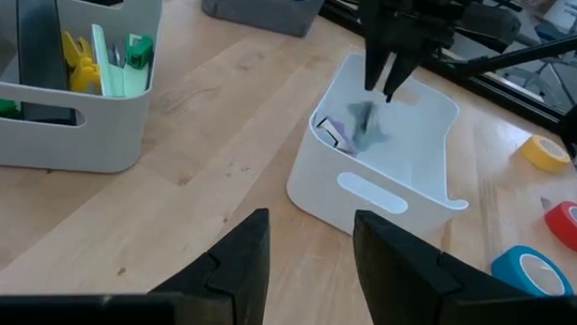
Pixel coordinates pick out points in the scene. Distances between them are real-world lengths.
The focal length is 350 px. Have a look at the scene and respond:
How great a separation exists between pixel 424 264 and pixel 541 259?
0.36 m

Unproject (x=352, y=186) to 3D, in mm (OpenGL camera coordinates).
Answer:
(49, -19, -273)

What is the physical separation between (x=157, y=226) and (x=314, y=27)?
504 millimetres

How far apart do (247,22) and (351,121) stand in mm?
263

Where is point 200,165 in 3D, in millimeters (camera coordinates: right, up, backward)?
(-81, -2, -313)

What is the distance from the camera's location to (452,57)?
2.372 ft

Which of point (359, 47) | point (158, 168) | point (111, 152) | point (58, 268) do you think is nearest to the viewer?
point (58, 268)

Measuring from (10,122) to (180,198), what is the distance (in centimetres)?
12.6

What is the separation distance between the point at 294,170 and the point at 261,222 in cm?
21.1

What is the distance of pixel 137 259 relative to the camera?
0.23 m

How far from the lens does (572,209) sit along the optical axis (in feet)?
1.42

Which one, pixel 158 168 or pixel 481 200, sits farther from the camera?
pixel 481 200

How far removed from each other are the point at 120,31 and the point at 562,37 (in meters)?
0.68

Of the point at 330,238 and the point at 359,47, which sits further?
the point at 359,47

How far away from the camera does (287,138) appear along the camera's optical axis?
38.5 cm

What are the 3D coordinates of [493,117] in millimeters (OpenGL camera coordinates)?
(363, 81, -622)

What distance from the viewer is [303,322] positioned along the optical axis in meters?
0.24

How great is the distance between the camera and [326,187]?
28.5cm

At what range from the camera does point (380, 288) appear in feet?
0.28

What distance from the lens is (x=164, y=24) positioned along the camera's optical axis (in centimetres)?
46.8

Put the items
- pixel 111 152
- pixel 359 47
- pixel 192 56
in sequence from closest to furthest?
pixel 111 152
pixel 192 56
pixel 359 47

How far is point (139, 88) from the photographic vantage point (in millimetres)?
311

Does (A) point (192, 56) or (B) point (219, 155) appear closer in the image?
(B) point (219, 155)
